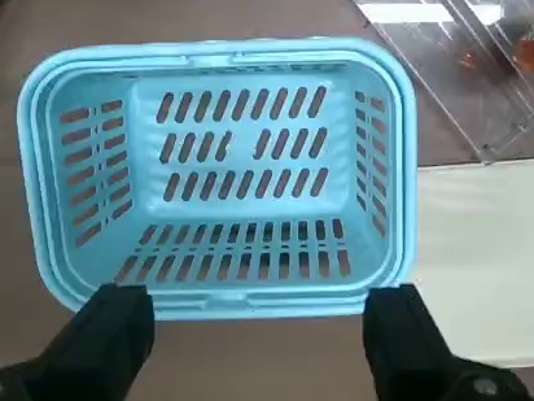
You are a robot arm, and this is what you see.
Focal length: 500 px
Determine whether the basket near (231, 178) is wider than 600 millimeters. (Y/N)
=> N
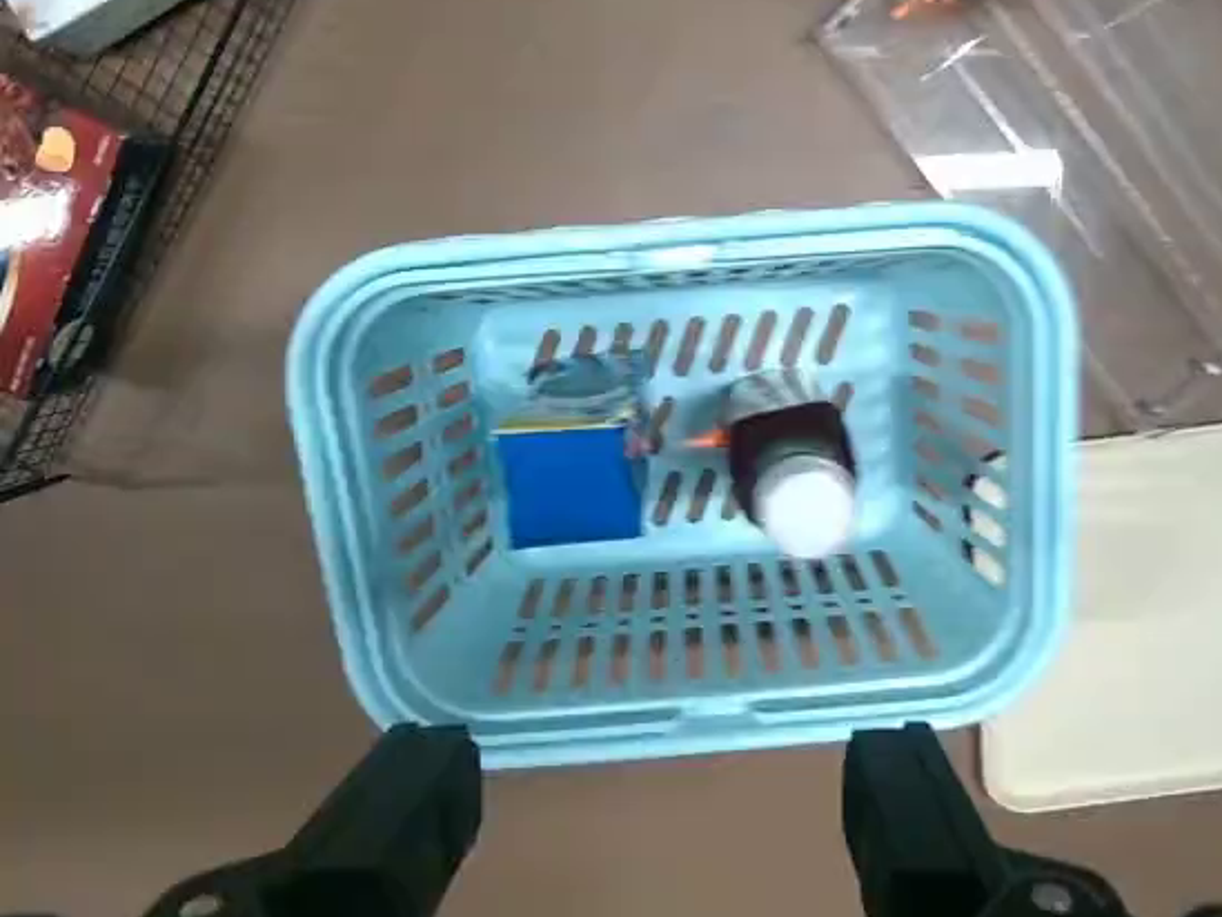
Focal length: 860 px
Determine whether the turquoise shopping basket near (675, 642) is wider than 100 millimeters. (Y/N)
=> Y
